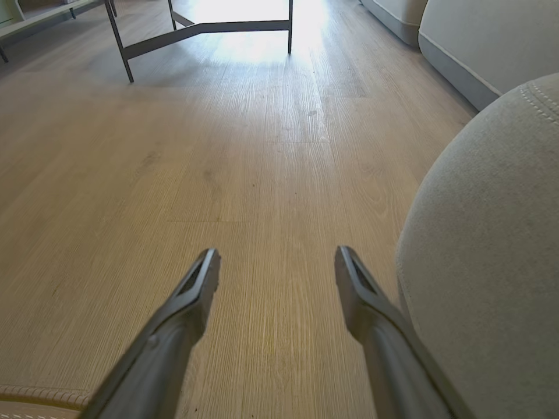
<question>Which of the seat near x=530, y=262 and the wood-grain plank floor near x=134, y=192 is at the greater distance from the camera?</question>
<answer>the wood-grain plank floor</answer>
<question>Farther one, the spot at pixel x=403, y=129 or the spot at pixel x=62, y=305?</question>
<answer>the spot at pixel x=403, y=129</answer>
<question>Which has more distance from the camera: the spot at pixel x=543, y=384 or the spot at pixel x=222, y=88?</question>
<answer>the spot at pixel x=222, y=88</answer>
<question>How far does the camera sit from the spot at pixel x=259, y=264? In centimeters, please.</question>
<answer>49.0 cm</answer>
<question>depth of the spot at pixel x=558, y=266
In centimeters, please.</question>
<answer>14.7 cm</answer>
